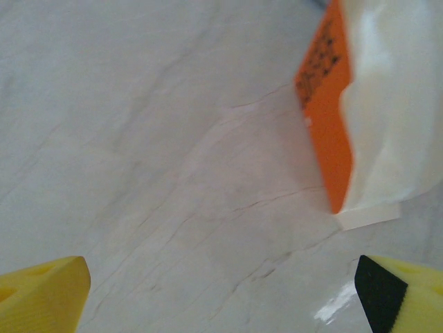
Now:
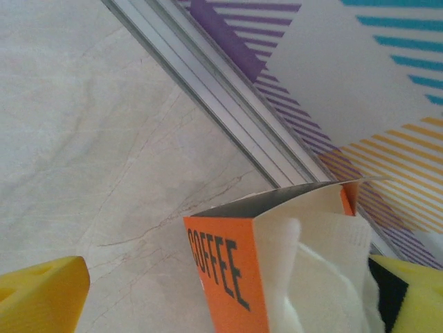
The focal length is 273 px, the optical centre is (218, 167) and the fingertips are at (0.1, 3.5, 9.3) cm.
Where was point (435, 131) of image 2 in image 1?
out of view
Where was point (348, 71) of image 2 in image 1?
out of view
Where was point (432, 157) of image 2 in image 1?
out of view
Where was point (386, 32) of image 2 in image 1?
out of view
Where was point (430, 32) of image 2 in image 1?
out of view
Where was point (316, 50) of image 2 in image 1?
out of view
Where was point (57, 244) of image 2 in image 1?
[200, 106]
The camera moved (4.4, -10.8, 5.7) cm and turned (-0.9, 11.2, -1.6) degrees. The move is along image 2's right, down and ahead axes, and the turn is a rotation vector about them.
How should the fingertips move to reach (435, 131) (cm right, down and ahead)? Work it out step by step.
Same point in image 1: out of view, so can't triangulate
Depth by eye ≈ 13.9 cm
Right of the camera ≈ 11.2 cm
Down from the camera ≈ -1.9 cm
From the fingertips = (right, down, depth) - fingertips = (11.2, -1.9, 13.9) - (0.1, 3.5, 9.3) = (11.1, -5.4, 4.6) cm
Is that point where the fingertips would close? no
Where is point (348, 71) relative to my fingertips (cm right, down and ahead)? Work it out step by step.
Same point in image 1: out of view, so can't triangulate
Depth by eye ≈ 15.6 cm
Right of the camera = (x - centre x) * depth / focal length = (348 - 218) * 15.6 / 273 = 7.4 cm
Down from the camera = (y - centre y) * depth / focal length = (71 - 167) * 15.6 / 273 = -5.5 cm
From the fingertips = (right, down, depth) - fingertips = (7.4, -5.5, 15.6) - (0.1, 3.5, 9.3) = (7.3, -9.0, 6.3) cm
Is that point where the fingertips would close? no
